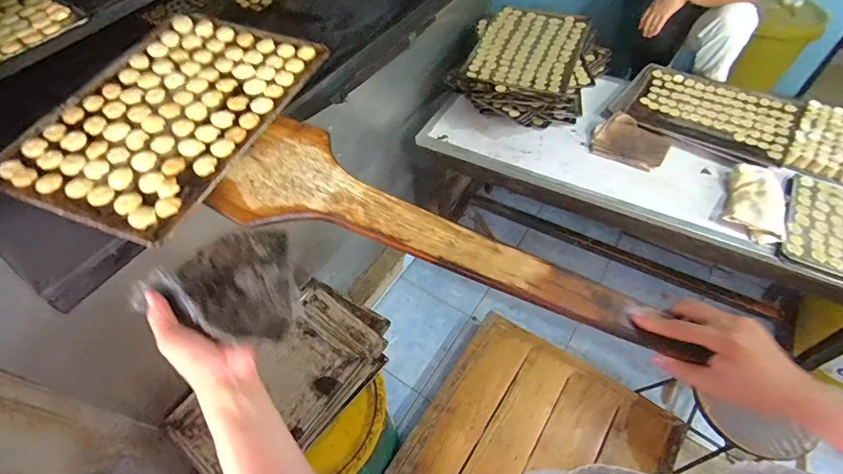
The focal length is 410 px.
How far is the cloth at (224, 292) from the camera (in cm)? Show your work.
Opposite edges: (131, 292), (299, 291)
Actual size ≈ 20.2 cm
Size in pixels = √((299 - 131)² + (292 - 291)²) = 168 px
Distance = focal length × actual size / size in pixels = 410 × 20.2 / 168 = 49.3 cm
